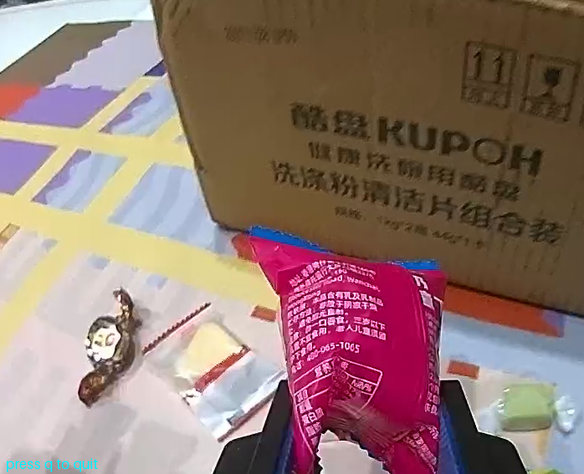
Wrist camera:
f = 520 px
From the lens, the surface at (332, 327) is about 10.0 cm away.
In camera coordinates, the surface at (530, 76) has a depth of 14.7 cm.
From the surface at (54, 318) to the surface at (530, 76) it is 26.2 cm.
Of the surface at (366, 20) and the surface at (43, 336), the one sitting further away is the surface at (43, 336).
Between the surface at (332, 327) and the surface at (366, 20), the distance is 11.1 cm.
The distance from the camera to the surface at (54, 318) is 26.9 cm.
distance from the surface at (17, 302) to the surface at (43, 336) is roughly 3.9 cm
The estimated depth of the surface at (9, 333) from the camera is 26.7 cm.
